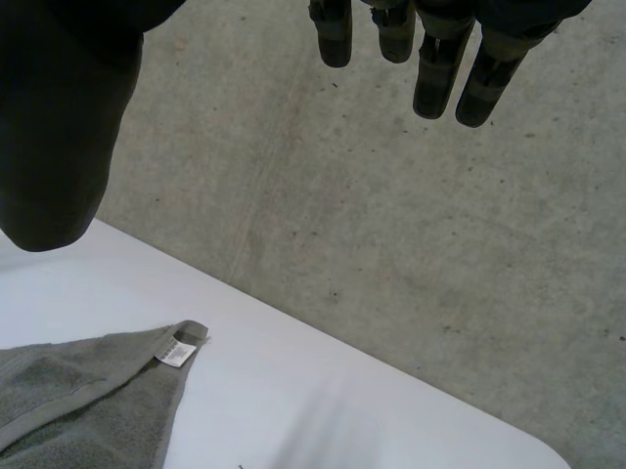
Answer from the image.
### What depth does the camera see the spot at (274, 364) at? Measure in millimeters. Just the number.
598

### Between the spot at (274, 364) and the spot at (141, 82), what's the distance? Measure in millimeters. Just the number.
621

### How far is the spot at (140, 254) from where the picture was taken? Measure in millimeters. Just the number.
772

